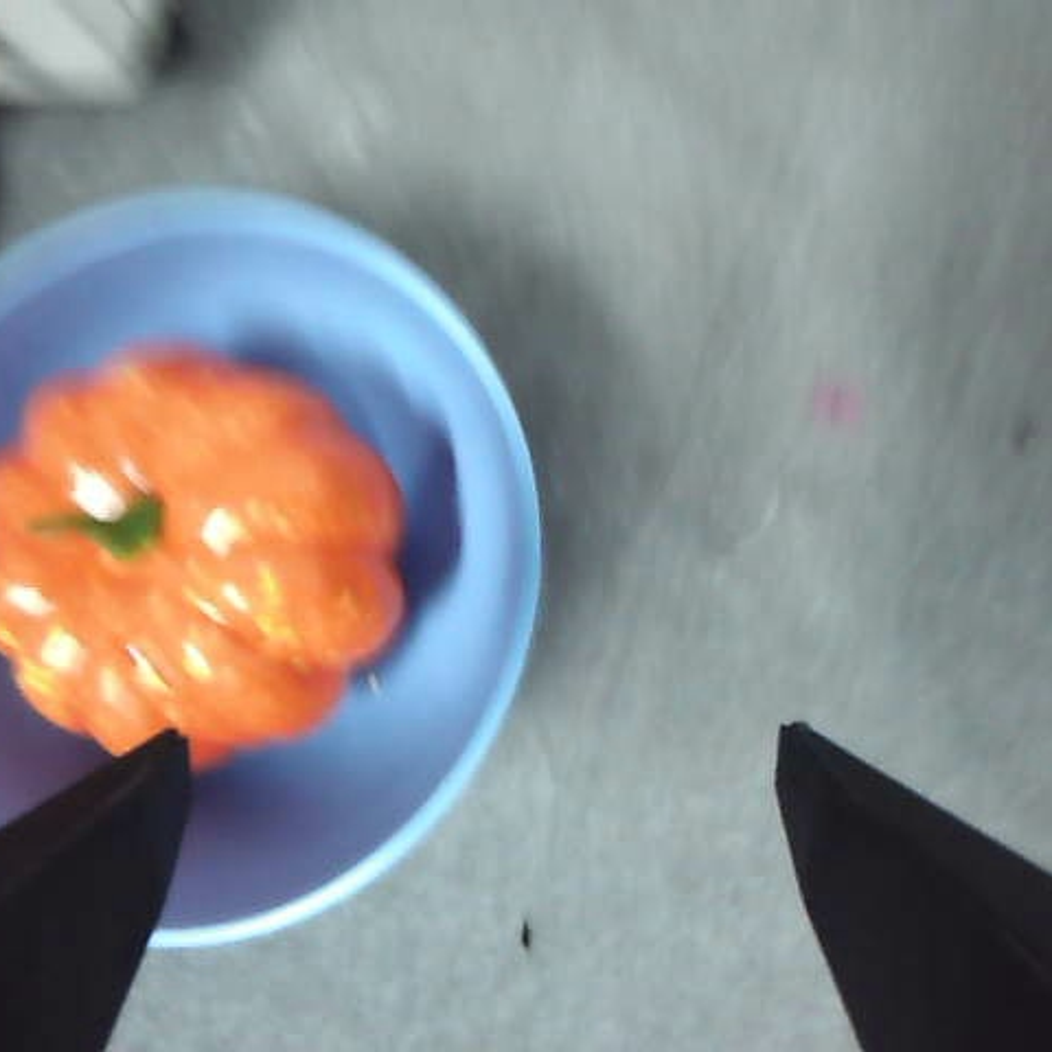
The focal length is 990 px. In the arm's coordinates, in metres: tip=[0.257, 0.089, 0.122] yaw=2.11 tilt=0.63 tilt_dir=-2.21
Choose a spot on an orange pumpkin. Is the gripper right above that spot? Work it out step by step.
Orange pumpkin: at (187, 524)
Going straight down, the gripper lands at: (600, 746)
Error right in the image ≈ -0.064 m
Error up in the image ≈ 0.039 m
Image right, in the arm's axes = (cos(yaw), sin(yaw)) = (cos(2.11), sin(2.11)) = (-0.513, 0.858)
Image up, in the arm's axes = (-sin(yaw), cos(yaw)) = (-0.858, -0.513)
Move = error right × image right + error up × image up = -0.064 × (-0.513, 0.858) + 0.039 × (-0.858, -0.513) = (-0.001, -0.075) m
Goal = tip + move = (0.257, 0.089) + (-0.001, -0.075) = (0.256, 0.014) m
Length of the move = √((-0.001)² + (-0.075)²) = 0.075 m
Lined up (within 0.02 m)? 0.075 ≥ 0.02, so no
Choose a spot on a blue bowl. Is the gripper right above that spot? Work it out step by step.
Blue bowl: at (266, 279)
Going straight down, the gripper lands at: (600, 746)
Error right in the image ≈ -0.063 m
Error up in the image ≈ 0.097 m
Image right, in the arm's axes = (cos(yaw), sin(yaw)) = (cos(2.11), sin(2.11)) = (-0.513, 0.858)
Image up, in the arm's axes = (-sin(yaw), cos(yaw)) = (-0.858, -0.513)
Move = error right × image right + error up × image up = -0.063 × (-0.513, 0.858) + 0.097 × (-0.858, -0.513) = (-0.051, -0.104) m
Goal = tip + move = (0.257, 0.089) + (-0.051, -0.104) = (0.206, -0.015) m
Length of the move = √((-0.051)² + (-0.104)²) = 0.116 m
Lined up (within 0.02 m)? 0.116 ≥ 0.02, so no
